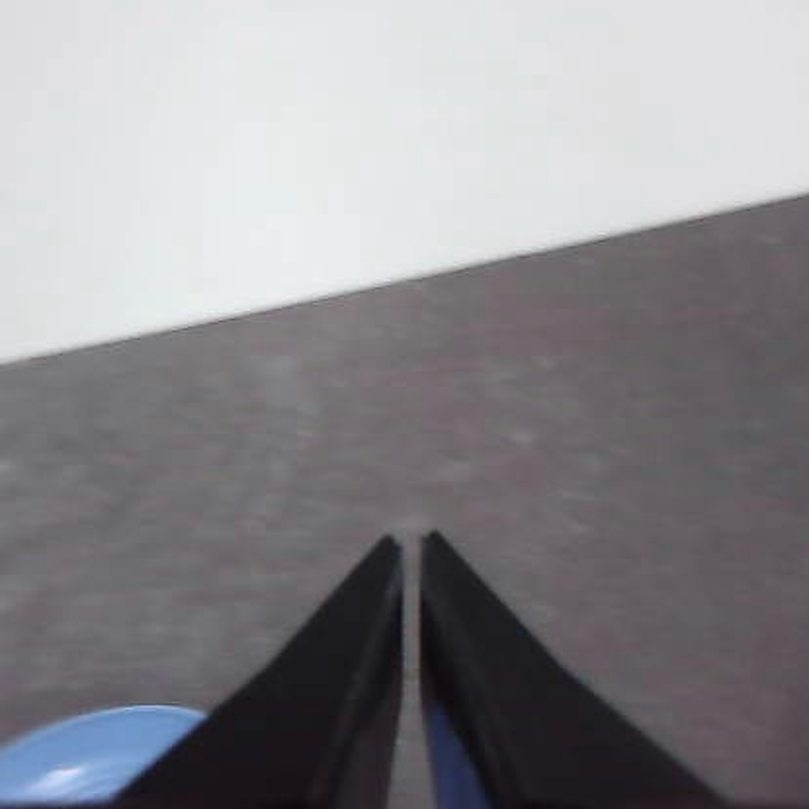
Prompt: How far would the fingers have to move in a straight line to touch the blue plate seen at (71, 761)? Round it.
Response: 32 cm

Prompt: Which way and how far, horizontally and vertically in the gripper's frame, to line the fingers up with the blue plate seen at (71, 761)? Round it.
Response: left 14 cm and down 22 cm

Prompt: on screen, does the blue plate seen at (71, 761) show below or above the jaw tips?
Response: below

